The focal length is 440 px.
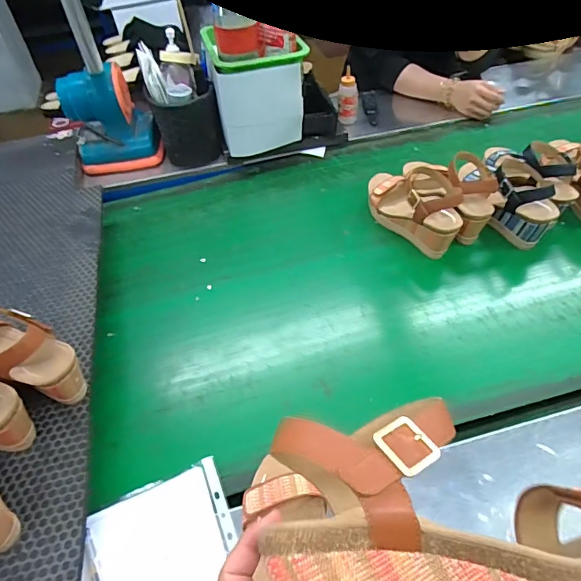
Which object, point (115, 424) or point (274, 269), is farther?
point (274, 269)

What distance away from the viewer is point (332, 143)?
1088 millimetres

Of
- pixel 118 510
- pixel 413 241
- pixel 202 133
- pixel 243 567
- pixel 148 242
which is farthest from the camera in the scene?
pixel 202 133

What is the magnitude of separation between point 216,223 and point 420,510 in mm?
679

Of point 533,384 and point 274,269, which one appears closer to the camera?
point 533,384

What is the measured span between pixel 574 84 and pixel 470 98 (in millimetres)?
677

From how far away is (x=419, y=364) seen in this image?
679 millimetres

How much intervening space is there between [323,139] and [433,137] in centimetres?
29.3

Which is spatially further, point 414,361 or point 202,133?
point 202,133

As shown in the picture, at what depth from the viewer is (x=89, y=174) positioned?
41.48 inches

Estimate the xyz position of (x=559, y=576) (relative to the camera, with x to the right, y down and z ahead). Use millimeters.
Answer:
(126, 134, 207)

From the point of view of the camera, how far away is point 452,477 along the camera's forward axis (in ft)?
1.791

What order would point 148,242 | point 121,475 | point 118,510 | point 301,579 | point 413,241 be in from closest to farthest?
1. point 301,579
2. point 118,510
3. point 121,475
4. point 413,241
5. point 148,242

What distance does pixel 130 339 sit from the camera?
0.772 metres

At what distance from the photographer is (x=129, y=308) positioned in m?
0.813

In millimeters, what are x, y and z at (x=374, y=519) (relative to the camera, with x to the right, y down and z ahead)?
(41, 111, 215)

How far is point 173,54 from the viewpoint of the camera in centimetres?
108.0

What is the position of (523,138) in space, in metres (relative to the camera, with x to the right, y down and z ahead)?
(0.562, -0.367, 1.070)

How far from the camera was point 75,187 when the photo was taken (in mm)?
946

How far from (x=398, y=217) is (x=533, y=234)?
24.2cm

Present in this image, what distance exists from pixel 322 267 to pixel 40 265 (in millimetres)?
508

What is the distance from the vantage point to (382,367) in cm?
67.5

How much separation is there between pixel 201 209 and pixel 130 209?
0.162 meters
